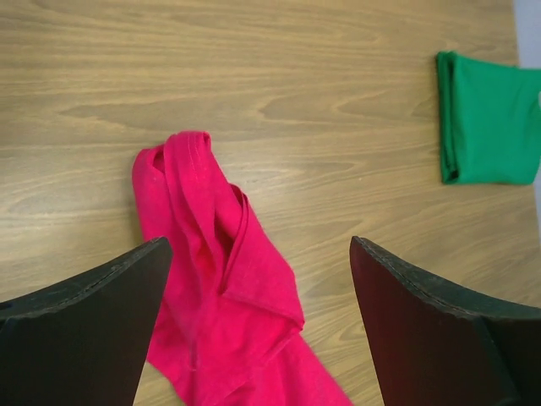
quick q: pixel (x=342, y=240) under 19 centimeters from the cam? no
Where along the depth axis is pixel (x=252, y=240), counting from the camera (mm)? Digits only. 315
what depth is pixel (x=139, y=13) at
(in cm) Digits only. 31.1
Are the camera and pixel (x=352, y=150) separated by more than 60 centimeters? no
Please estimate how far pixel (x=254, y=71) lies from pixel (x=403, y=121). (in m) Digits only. 0.230
